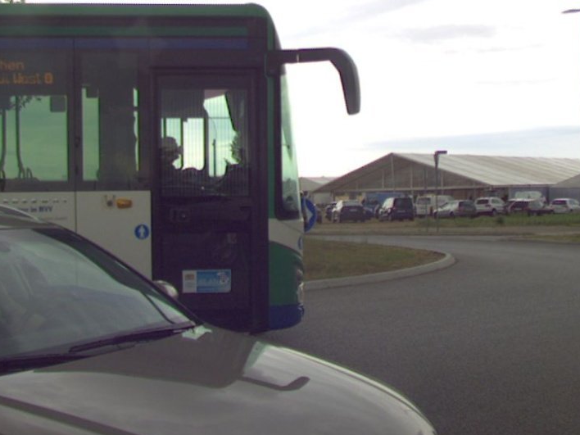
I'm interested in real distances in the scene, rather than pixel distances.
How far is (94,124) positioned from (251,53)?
138 centimetres

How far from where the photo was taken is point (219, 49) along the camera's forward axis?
21.6ft

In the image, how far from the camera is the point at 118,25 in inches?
256

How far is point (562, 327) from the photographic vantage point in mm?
8892

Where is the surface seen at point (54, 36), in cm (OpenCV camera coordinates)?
(-188, -140, 640)

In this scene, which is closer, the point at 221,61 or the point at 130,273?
the point at 130,273

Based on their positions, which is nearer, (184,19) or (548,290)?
(184,19)

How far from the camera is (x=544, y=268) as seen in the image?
55.1ft

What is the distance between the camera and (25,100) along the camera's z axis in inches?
254

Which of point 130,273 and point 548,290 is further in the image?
point 548,290

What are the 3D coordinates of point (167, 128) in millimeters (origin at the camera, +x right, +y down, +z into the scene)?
(-1005, -708, 6568)

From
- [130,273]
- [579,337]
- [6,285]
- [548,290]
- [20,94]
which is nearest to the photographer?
[130,273]

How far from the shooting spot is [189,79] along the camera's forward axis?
6.47 m

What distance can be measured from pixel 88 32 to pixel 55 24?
11.0 inches

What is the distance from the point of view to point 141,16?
21.4 feet

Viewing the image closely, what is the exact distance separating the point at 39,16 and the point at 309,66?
218cm

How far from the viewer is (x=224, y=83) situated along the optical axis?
6.61m

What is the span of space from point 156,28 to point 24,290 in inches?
122

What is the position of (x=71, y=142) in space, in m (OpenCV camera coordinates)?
(-1.80, -0.60, 6.63)

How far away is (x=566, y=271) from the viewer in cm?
1603

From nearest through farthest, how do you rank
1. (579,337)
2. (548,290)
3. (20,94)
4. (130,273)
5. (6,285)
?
1. (130,273)
2. (6,285)
3. (20,94)
4. (579,337)
5. (548,290)

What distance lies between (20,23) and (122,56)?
0.85 m

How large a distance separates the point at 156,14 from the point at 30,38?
101 cm
